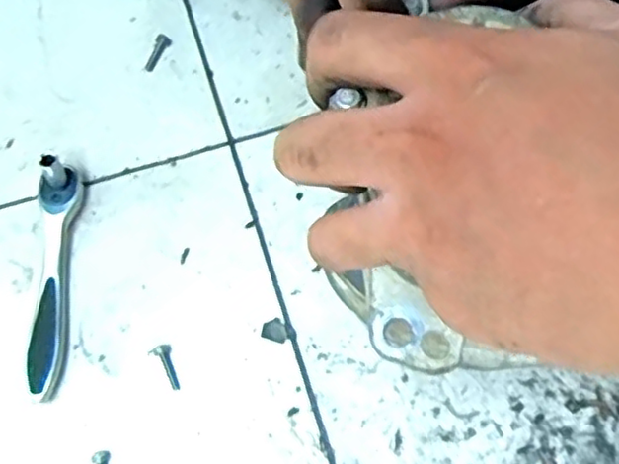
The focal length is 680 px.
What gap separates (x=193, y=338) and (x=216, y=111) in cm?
15.9

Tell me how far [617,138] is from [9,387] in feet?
1.24

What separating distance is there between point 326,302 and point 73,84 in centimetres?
23.6

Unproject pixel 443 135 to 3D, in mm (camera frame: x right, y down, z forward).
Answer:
(33, -24, 165)

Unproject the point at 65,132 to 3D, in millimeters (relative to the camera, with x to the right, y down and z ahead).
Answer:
(-166, -68, 466)

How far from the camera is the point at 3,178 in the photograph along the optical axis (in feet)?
1.49

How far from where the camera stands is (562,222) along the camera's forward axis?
5.83 inches

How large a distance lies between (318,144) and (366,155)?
1.5 cm

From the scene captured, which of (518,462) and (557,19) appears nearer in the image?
(557,19)

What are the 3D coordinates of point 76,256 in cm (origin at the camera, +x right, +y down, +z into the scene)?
(-14.8, 1.5, 43.5)

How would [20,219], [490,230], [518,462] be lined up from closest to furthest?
[490,230] < [518,462] < [20,219]

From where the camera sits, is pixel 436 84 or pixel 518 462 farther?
pixel 518 462

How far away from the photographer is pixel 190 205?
0.45 metres

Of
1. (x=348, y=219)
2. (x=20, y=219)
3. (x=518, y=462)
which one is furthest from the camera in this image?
(x=20, y=219)

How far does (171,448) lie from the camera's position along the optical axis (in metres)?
0.40

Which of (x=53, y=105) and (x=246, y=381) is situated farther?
(x=53, y=105)

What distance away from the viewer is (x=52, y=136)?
46.5cm

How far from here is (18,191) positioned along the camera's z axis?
454 mm

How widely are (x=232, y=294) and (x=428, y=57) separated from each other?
282 mm

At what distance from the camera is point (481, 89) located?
16.2 cm

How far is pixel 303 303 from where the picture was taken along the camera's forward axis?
42.9 cm

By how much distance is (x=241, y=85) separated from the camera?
482 mm

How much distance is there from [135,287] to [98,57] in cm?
17.4
